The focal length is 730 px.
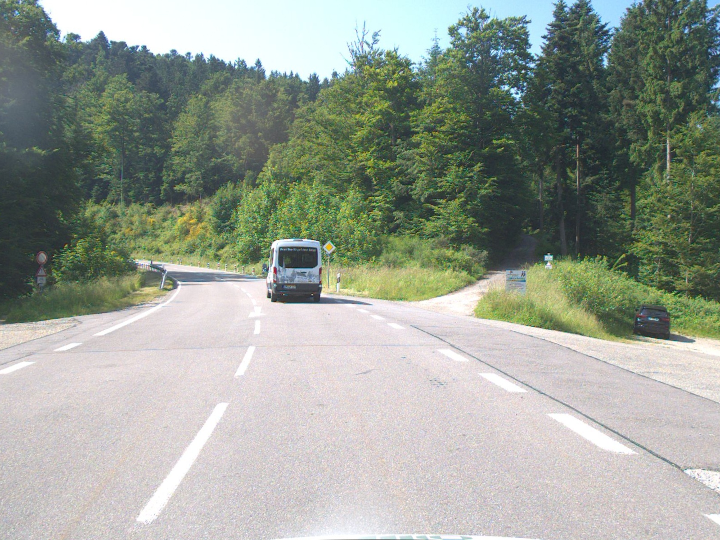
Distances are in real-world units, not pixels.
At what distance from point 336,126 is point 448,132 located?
17.0 m

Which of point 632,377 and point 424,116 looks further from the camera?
point 424,116

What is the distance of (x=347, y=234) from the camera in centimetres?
5921

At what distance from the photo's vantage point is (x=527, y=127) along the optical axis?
64.1 m

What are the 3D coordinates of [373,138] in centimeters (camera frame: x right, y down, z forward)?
(144, -1340, 7784)

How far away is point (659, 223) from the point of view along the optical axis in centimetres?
4979

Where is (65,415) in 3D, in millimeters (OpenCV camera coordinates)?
(-3149, 1477, 7854)

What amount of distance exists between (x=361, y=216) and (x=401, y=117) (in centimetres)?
1818

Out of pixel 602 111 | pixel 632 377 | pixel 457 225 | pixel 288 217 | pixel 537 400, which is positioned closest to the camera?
pixel 537 400

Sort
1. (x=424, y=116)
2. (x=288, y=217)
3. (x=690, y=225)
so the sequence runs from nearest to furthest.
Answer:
(x=690, y=225) → (x=424, y=116) → (x=288, y=217)

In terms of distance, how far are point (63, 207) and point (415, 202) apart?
3479 cm

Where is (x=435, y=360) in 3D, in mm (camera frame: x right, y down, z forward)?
(1233, 1414, 11866)

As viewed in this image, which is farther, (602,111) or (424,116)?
(602,111)

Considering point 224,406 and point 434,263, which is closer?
point 224,406

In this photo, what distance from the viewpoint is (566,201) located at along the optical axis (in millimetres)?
71708

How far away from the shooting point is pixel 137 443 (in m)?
6.40

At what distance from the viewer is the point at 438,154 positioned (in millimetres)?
60899

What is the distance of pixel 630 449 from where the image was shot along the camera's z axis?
6.16 m

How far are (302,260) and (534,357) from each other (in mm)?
16671

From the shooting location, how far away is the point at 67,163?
66904 mm

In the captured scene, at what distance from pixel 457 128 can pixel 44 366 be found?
52.5 metres

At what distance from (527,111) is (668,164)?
13.4 m

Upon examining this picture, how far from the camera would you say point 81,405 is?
8255mm
